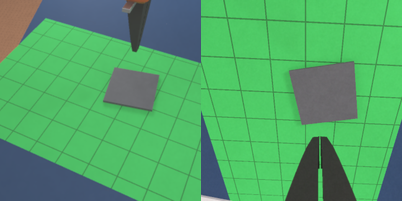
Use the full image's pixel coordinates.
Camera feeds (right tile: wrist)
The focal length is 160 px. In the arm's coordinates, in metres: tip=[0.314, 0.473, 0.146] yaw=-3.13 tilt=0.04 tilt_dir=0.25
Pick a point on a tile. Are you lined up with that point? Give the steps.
Tile: pixel (325, 93)
Where the gripper would land: (321, 97)
Error right in the picture ≈ 0.006 m
Error up in the picture ≈ 0.008 m
Picture right, in the arm's axes = (cos(yaw), sin(yaw)) = (cos(-3.13), sin(-3.13)) = (-1.000, -0.012)
Picture up, in the arm's axes = (-sin(yaw), cos(yaw)) = (0.012, -1.000)
Move = error right · picture right + error up · picture up = 0.006 · (-1.000, -0.012) + 0.008 · (0.012, -1.000) = (-0.006, -0.008) m
New position = tip + move = (0.314, 0.473) + (-0.006, -0.008) = (0.308, 0.465) m
Length of the move = √((-0.006)² + (-0.008)²) = 0.010 m
Lined up (within 0.02 m)? 0.010 < 0.02, so yes
